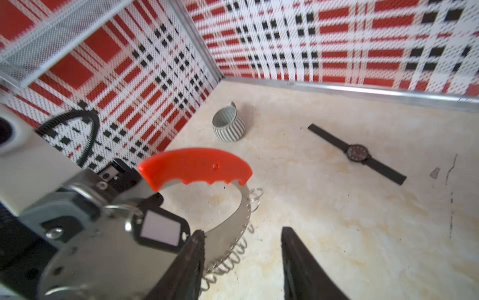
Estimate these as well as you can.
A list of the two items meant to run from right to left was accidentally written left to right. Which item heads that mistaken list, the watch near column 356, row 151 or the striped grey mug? the striped grey mug
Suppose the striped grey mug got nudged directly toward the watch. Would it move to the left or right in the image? right
